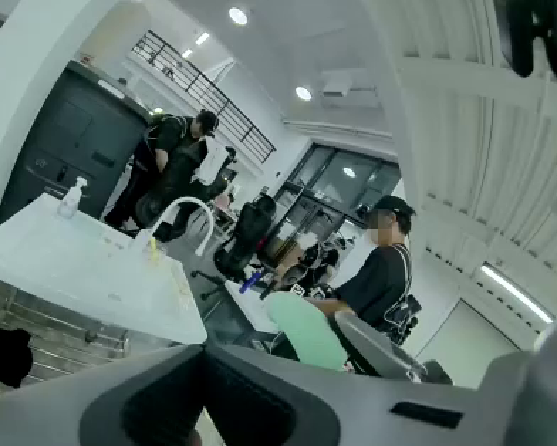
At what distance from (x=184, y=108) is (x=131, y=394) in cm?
674.5

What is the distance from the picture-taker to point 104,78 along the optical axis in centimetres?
59.1

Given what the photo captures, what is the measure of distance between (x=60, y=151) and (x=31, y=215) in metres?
0.42

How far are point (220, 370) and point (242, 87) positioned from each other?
24.209ft

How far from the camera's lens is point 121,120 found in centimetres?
76.2

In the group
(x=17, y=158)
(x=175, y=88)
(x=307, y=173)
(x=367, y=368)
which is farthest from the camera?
(x=307, y=173)

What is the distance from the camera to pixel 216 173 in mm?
1334

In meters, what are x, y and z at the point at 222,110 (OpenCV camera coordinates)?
(-1.517, -3.474, 6.018)

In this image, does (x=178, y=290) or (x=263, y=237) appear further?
(x=263, y=237)

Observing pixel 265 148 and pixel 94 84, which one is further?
pixel 265 148

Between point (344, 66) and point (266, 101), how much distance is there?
9.497 feet

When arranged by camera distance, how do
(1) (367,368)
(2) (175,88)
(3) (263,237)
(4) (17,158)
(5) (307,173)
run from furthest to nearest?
(5) (307,173) > (2) (175,88) > (3) (263,237) > (4) (17,158) > (1) (367,368)

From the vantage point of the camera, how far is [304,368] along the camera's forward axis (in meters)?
0.08

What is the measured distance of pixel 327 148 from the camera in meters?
7.24

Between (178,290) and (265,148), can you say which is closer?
(178,290)

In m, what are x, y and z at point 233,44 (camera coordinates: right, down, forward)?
(-0.848, -4.830, 4.879)

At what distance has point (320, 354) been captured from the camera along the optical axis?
0.15m

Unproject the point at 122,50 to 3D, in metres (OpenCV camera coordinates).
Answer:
(-1.158, -1.530, 1.224)

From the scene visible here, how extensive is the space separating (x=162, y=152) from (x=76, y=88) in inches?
30.96

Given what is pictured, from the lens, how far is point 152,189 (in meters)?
1.32

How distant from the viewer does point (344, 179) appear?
6.50m

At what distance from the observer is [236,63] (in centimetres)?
556.0

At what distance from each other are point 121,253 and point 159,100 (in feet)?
19.51
